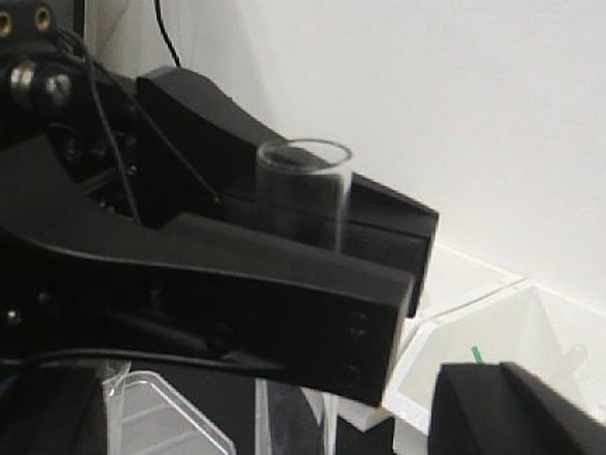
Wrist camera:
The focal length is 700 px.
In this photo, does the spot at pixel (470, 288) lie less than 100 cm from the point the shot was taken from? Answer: yes
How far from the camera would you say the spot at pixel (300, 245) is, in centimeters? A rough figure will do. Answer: 13 cm
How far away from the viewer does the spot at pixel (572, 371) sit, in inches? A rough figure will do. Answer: 28 in
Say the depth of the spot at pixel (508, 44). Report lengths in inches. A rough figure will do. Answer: 28 in
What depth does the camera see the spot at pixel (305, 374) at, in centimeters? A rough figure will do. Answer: 13 cm
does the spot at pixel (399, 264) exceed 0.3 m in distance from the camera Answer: no
